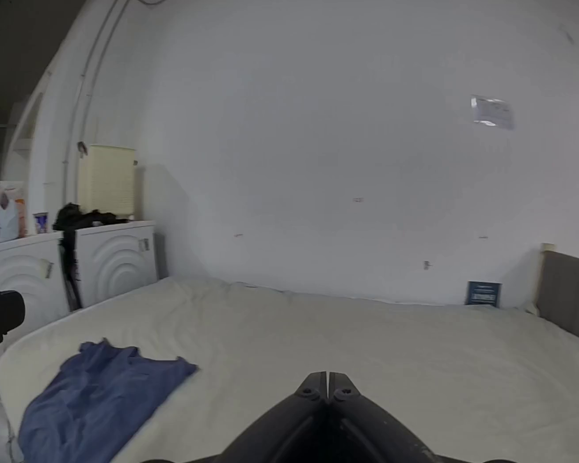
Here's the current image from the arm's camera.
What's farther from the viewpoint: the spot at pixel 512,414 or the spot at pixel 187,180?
the spot at pixel 187,180
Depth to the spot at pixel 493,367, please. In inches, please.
~17.2 inches
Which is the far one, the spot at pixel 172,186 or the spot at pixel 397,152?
the spot at pixel 172,186
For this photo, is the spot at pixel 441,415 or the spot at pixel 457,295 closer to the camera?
the spot at pixel 441,415
